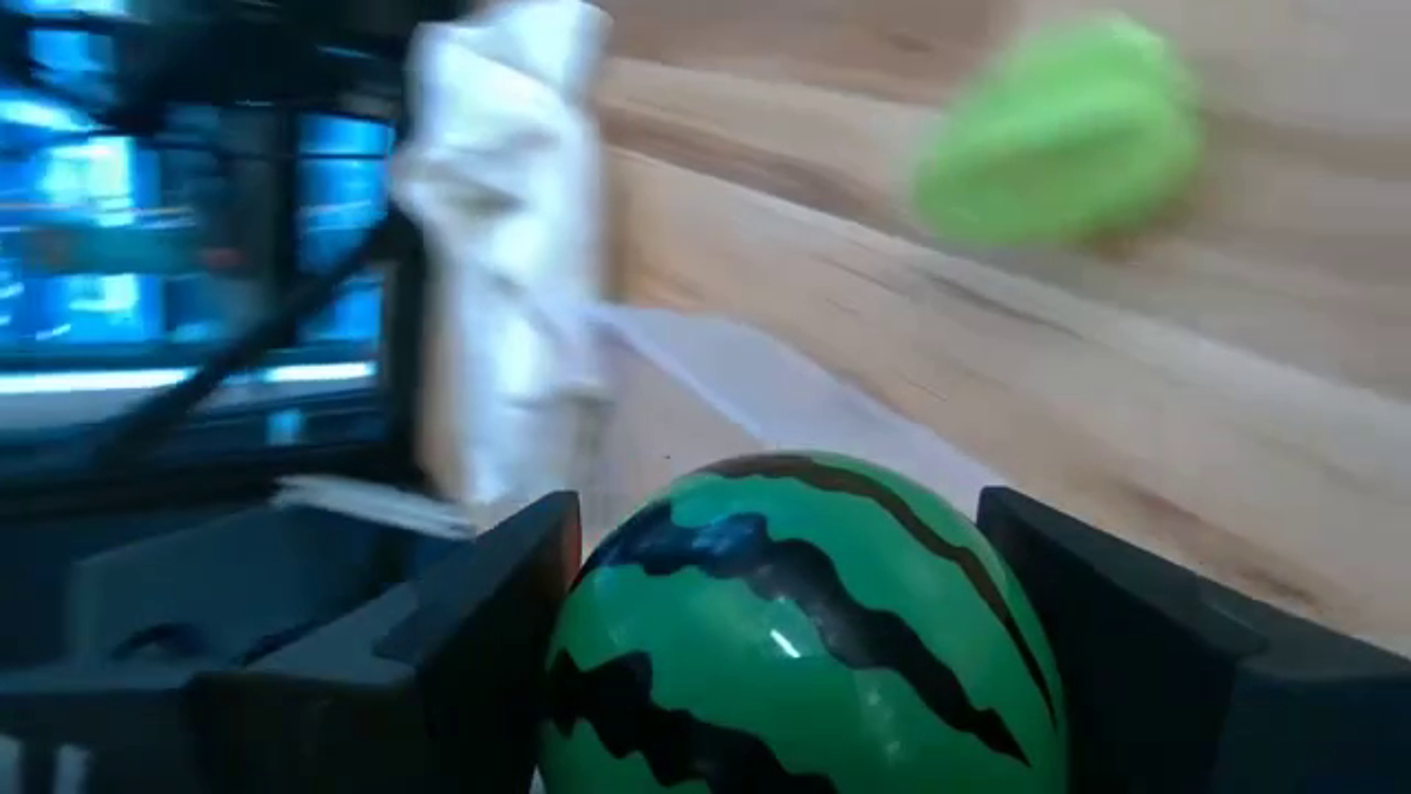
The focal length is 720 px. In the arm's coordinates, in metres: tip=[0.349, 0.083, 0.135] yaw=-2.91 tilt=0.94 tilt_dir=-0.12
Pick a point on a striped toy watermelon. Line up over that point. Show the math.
Striped toy watermelon: at (801, 647)
Spot straight below the gripper: (1166, 444)
Offset right in the picture ~ 0.033 m (as if seen from straight overhead; perspective puts the point's pixel left of the landing spot)
Offset up in the picture ~ 0.000 m
Picture right, in the arm's axes = (cos(yaw), sin(yaw)) = (cos(-2.91), sin(-2.91)) = (-0.973, -0.230)
Picture up, in the arm's axes = (-sin(yaw), cos(yaw)) = (0.230, -0.973)
Move = offset right * picture right + offset up * picture up = 0.033 * (-0.973, -0.230) + 0.000 * (0.230, -0.973) = (-0.032, -0.008) m
New position = tip + move = (0.349, 0.083) + (-0.032, -0.008) = (0.317, 0.075) m
Length of the move = sqrt((-0.032)**2 + (-0.008)**2) = 0.033 m
Lined up before the move (within 0.02 m)? 0.033 >= 0.02, so no
